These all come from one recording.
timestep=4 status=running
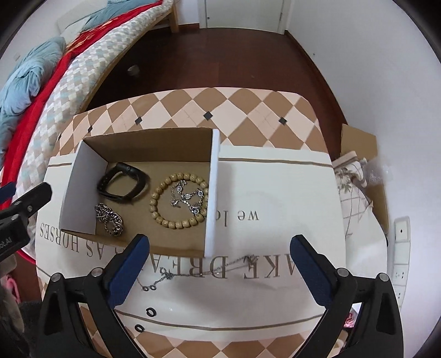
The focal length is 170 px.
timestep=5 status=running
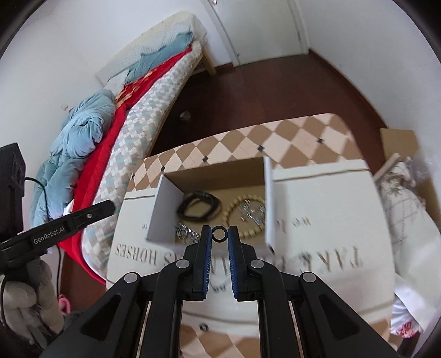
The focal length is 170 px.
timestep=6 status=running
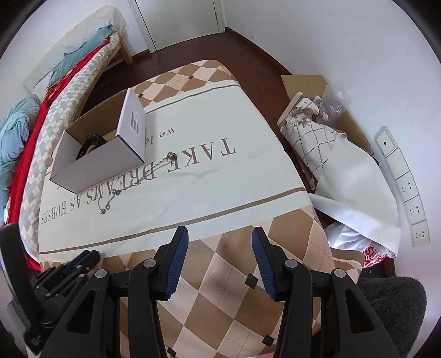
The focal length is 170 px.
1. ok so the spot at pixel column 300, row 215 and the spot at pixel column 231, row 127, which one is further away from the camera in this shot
the spot at pixel column 231, row 127
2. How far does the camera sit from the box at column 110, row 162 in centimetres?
about 20.7 centimetres
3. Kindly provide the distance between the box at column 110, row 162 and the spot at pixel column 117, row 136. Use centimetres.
about 5.3 centimetres
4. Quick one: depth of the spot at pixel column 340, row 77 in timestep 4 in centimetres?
about 65.8 centimetres
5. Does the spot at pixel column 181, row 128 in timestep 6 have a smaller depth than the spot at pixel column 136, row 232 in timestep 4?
no
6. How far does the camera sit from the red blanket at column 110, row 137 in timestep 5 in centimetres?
about 57.9 centimetres
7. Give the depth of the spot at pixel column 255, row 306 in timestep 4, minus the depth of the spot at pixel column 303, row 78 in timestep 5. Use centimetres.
-92.4 centimetres
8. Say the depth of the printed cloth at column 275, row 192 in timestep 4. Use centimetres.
about 21.0 centimetres
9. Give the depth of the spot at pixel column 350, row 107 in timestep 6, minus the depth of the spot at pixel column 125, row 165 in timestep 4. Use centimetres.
29.8 centimetres
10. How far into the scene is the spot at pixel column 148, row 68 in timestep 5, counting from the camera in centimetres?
about 127.6 centimetres
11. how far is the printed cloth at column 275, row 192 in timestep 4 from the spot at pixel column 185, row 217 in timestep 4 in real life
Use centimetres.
about 11.7 centimetres
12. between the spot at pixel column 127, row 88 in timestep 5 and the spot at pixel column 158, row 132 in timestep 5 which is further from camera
the spot at pixel column 127, row 88 in timestep 5
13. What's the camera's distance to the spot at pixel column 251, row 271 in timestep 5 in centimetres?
about 7.3 centimetres
